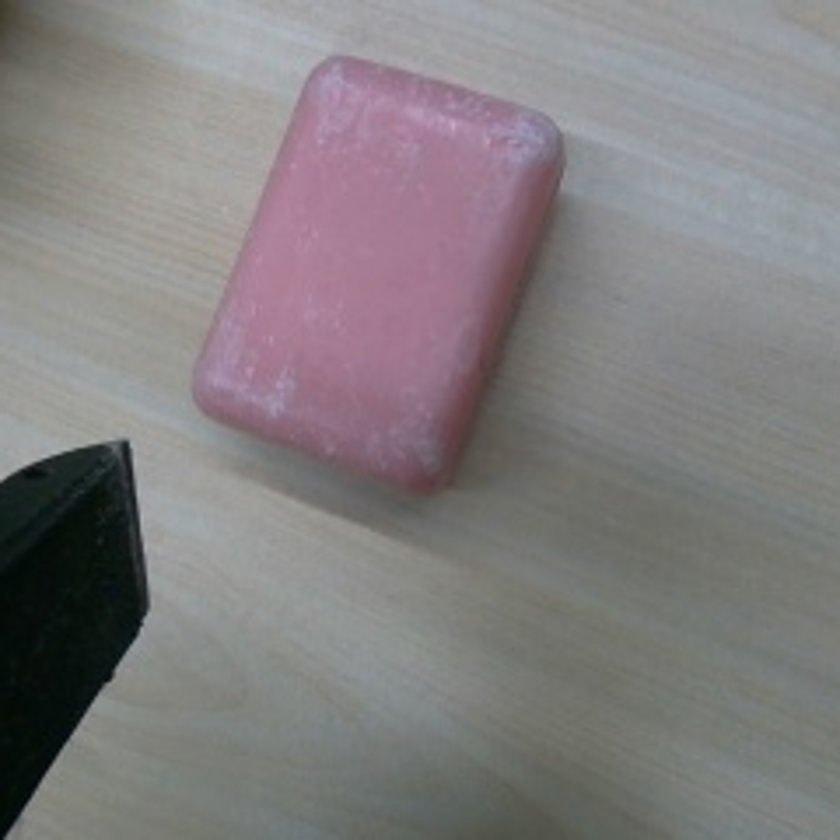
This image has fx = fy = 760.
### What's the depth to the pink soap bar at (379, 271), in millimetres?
141

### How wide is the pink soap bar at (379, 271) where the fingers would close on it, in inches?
2.1

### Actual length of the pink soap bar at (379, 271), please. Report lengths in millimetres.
74

